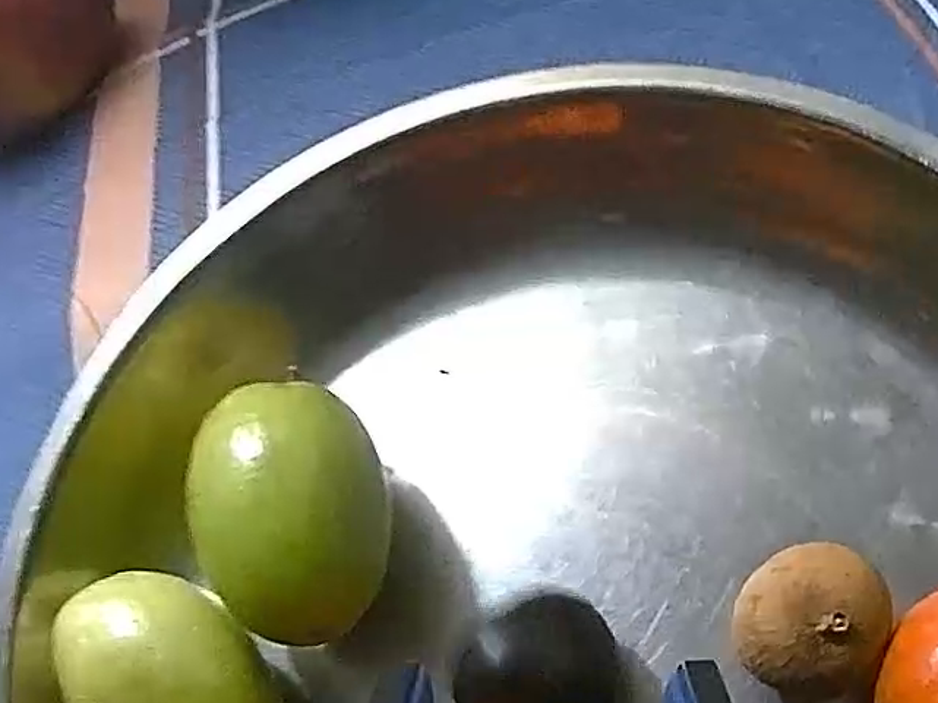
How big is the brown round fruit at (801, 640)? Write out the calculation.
Physical size ≈ 2.5 cm
Opposite edges: (765, 686), (865, 559)
Size in pixels = sqrt((865 - 765)^2 + (686 - 559)^2) = 162 px
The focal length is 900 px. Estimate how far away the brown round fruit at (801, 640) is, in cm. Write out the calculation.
Depth = focal length * physical size / size in pixels = 900 * 2.5 / 162 = 13.9 cm
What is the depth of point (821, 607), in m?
0.132
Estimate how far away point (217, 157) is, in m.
0.226
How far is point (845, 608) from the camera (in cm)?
13.1
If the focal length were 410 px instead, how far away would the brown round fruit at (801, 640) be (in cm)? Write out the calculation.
Depth = focal length * physical size / size in pixels = 410 * 2.5 / 162 = 6.3 cm
